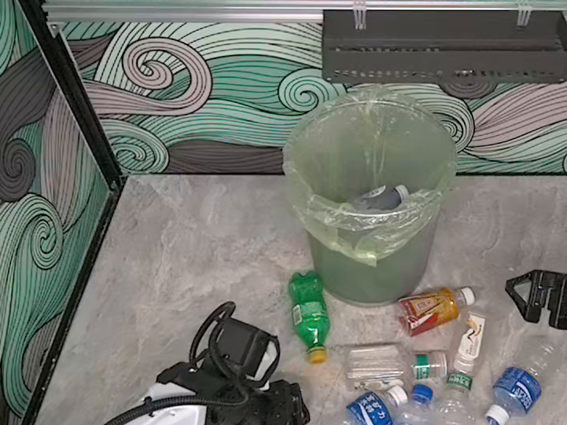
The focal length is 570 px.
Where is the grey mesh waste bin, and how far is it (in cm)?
(367, 169), 104.4 cm
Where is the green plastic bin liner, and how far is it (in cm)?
(366, 164), 103.8 cm
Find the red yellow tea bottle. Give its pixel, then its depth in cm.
(421, 314), 95.6 cm
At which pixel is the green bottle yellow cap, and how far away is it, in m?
(312, 321), 0.946 m
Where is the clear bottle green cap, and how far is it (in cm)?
(368, 364), 94.7 cm
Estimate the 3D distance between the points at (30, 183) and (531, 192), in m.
0.96
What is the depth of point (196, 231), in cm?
114.5
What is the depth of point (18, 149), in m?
0.95
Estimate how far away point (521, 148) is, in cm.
122.3
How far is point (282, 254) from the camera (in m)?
1.11
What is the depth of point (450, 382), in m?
0.90
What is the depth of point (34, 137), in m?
0.98
